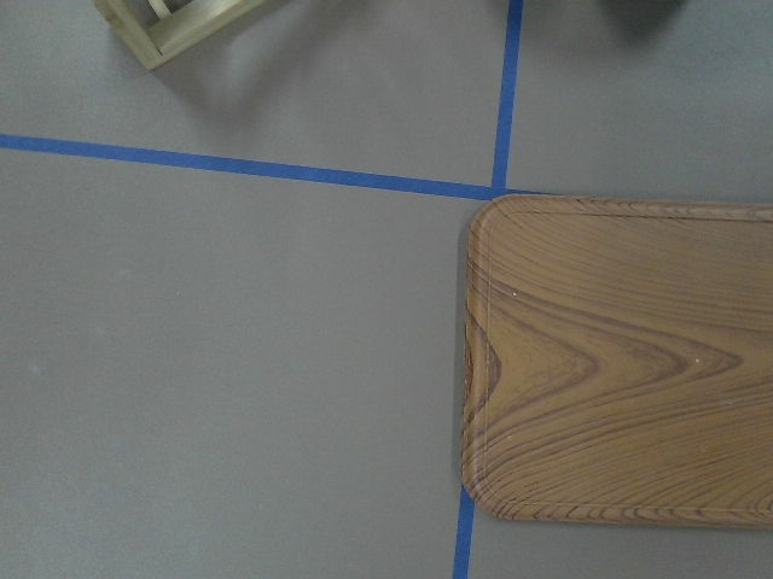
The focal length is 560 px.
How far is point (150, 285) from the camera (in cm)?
38.9
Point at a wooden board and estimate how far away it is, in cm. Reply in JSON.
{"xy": [619, 332], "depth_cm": 37.1}
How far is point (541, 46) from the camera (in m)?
0.401
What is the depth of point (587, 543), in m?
0.375
